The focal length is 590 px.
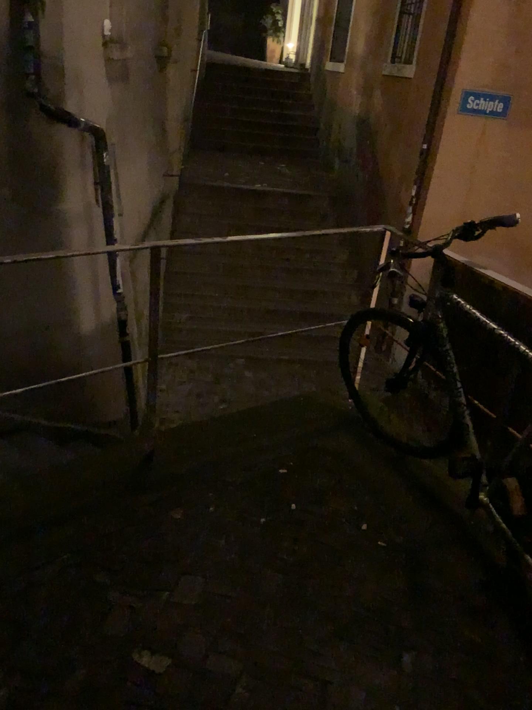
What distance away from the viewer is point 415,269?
239 centimetres

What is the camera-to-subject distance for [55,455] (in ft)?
9.71

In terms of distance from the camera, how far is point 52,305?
3.63 metres

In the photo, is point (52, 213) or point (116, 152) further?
point (116, 152)

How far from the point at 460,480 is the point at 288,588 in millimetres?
899

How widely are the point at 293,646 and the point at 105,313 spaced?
293cm

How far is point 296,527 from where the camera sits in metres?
2.12

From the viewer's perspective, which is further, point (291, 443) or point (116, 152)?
point (116, 152)

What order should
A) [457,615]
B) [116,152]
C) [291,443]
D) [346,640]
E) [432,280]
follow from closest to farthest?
[346,640] < [457,615] < [432,280] < [291,443] < [116,152]

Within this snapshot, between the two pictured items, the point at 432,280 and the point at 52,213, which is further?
the point at 52,213

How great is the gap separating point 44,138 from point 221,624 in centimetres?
265

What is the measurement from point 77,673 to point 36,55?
2799mm

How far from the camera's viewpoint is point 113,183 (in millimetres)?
3854

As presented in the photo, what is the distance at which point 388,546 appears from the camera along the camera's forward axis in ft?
6.84

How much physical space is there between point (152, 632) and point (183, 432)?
3.37 feet

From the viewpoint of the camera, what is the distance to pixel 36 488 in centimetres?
216

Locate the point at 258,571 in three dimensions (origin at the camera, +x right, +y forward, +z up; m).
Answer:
(-0.02, 1.91, -0.73)

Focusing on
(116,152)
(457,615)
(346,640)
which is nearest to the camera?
(346,640)

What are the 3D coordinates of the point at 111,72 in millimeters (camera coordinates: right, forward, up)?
(-1012, 3857, 1804)

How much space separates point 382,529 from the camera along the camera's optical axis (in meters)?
2.16

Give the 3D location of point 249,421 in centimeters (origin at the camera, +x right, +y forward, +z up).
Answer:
(-7, 274, -35)

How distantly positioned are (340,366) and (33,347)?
2054 mm

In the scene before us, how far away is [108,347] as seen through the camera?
13.8ft
